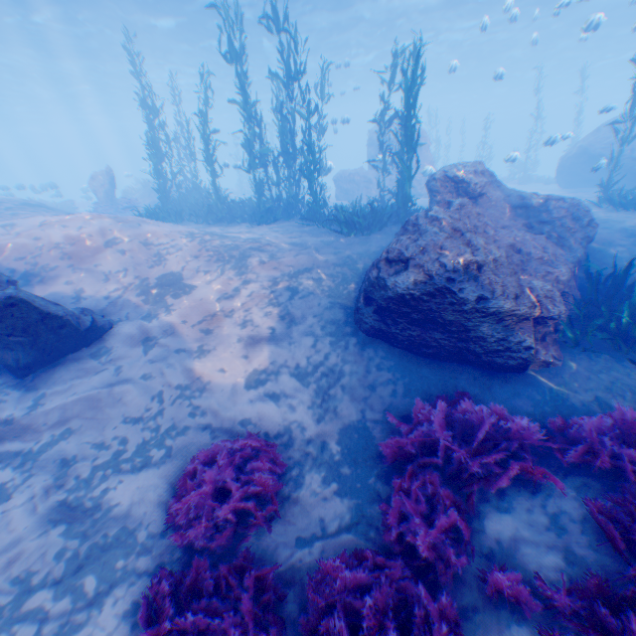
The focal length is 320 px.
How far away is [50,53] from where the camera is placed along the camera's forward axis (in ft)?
90.5

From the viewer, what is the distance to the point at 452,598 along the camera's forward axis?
125 inches

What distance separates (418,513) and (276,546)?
1751 mm

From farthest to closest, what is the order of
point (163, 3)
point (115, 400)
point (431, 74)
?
point (431, 74) > point (163, 3) > point (115, 400)

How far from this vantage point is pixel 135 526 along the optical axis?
387 cm

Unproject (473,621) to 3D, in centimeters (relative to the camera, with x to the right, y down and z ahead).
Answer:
(147, 287, 301)

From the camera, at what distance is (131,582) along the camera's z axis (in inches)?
136

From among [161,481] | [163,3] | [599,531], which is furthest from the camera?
[163,3]

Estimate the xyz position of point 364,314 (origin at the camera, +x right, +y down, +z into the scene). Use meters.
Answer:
(0.92, -0.07, 6.32)

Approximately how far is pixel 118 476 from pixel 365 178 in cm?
2060

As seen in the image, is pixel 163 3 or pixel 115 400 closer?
pixel 115 400

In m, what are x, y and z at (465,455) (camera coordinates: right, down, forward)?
(1.89, 1.76, 4.07)

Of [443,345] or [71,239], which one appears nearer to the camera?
[443,345]

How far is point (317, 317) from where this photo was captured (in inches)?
261

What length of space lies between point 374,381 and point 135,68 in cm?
1860

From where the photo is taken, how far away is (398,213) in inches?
411

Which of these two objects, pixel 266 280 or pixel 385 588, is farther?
pixel 266 280

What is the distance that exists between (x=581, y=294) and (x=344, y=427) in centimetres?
608

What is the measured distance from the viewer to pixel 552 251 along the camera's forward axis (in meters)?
6.71

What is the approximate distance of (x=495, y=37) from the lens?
30.0 meters

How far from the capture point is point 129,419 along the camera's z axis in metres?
4.94

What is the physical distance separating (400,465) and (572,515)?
190 cm

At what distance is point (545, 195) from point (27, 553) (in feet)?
37.8
